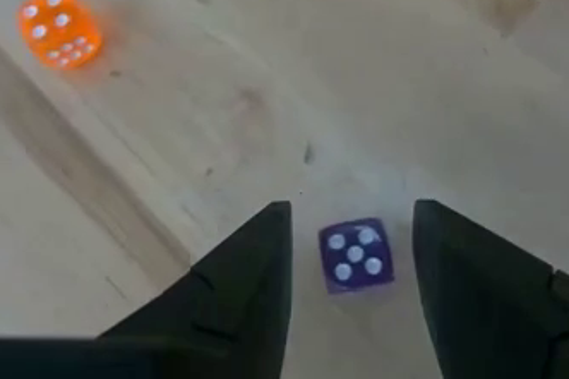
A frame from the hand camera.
Measuring horizontal pixel position from the image's left edge, is the tiny purple die at [355, 249] nearer to that edge than the orange die at [57, 26]? no
Sweeping across the picture rightward, which of the tiny purple die at [355, 249] or the orange die at [57, 26] gets touched last? the tiny purple die
